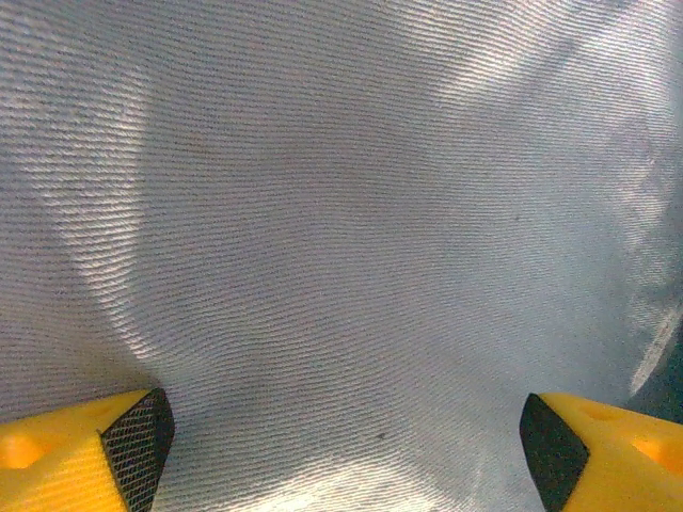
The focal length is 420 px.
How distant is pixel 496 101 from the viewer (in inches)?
5.60

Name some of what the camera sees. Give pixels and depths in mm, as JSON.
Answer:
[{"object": "trousers", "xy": [342, 235], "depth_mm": 128}]

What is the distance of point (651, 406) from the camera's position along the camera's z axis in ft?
0.821

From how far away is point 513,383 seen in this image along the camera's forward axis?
185 millimetres

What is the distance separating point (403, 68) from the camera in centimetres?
12.4

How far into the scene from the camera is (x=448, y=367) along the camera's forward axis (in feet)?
0.536

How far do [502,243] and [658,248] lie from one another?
114 mm

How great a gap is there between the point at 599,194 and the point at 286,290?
14.4 centimetres

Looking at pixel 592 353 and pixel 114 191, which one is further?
pixel 592 353

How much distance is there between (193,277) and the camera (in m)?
0.110

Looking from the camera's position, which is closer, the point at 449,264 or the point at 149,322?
the point at 149,322

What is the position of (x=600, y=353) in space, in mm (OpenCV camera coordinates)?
(132, 50, 212)

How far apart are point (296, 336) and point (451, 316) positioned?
6.2 cm

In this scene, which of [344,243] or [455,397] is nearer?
[344,243]

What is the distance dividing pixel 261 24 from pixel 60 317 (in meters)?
0.085

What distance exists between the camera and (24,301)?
92mm

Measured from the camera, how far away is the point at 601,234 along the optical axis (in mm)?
187

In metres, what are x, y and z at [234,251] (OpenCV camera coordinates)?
(-0.029, -0.001, 0.114)
